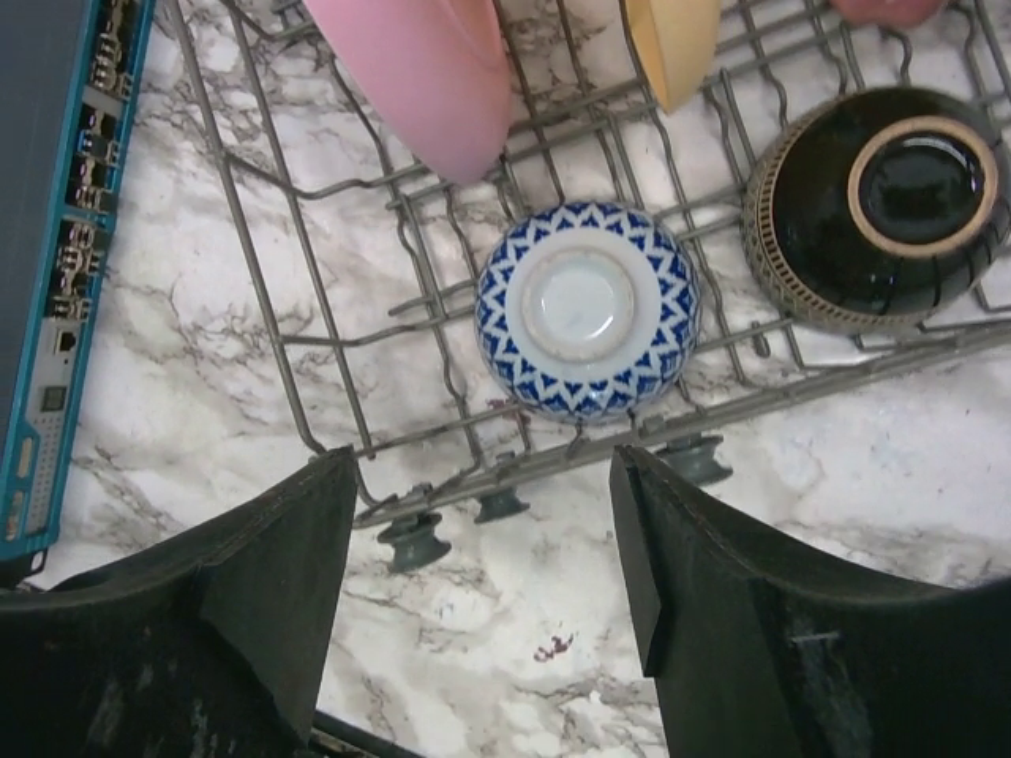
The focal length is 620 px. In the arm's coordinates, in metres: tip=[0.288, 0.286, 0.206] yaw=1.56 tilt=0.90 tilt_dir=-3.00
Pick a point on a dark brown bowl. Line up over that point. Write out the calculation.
Dark brown bowl: at (875, 220)
Going straight down, the gripper lands at: (568, 426)
Gap right in the picture ≈ 0.128 m
Gap up in the picture ≈ 0.082 m
Picture right, in the arm's axes = (cos(yaw), sin(yaw)) = (cos(1.56), sin(1.56)) = (0.011, 1.000)
Picture up, in the arm's axes = (-sin(yaw), cos(yaw)) = (-1.000, 0.011)
Move = gap right × picture right + gap up × picture up = 0.128 × (0.011, 1.000) + 0.082 × (-1.000, 0.011) = (-0.081, 0.129) m
New position = tip + move = (0.288, 0.286) + (-0.081, 0.129) = (0.207, 0.415) m
Distance to move = √((-0.081)² + 0.129²) = 0.152 m
Lined up to begin with (within 0.02 m)? 0.152 ≥ 0.02, so no
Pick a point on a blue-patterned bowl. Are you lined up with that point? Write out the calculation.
Blue-patterned bowl: at (588, 315)
Going straight down, the gripper lands at: (568, 426)
Gap right in the picture ≈ 0.015 m
Gap up in the picture ≈ 0.050 m
Picture right, in the arm's axes = (cos(yaw), sin(yaw)) = (cos(1.56), sin(1.56)) = (0.011, 1.000)
Picture up, in the arm's axes = (-sin(yaw), cos(yaw)) = (-1.000, 0.011)
Move = gap right × picture right + gap up × picture up = 0.015 × (0.011, 1.000) + 0.050 × (-1.000, 0.011) = (-0.050, 0.016) m
New position = tip + move = (0.288, 0.286) + (-0.050, 0.016) = (0.238, 0.302) m
Distance to move = √((-0.050)² + 0.016²) = 0.052 m
Lined up (within 0.02 m)? 0.052 ≥ 0.02, so no
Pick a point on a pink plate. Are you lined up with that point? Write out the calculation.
Pink plate: at (427, 59)
Going straight down, the gripper lands at: (568, 426)
Gap right in the picture ≈ -0.029 m
Gap up in the picture ≈ 0.127 m
Picture right, in the arm's axes = (cos(yaw), sin(yaw)) = (cos(1.56), sin(1.56)) = (0.011, 1.000)
Picture up, in the arm's axes = (-sin(yaw), cos(yaw)) = (-1.000, 0.011)
Move = gap right × picture right + gap up × picture up = -0.029 × (0.011, 1.000) + 0.127 × (-1.000, 0.011) = (-0.127, -0.028) m
New position = tip + move = (0.288, 0.286) + (-0.127, -0.028) = (0.161, 0.258) m
Distance to move = √((-0.127)² + (-0.028)²) = 0.130 m
Lined up (within 0.02 m)? 0.130 ≥ 0.02, so no
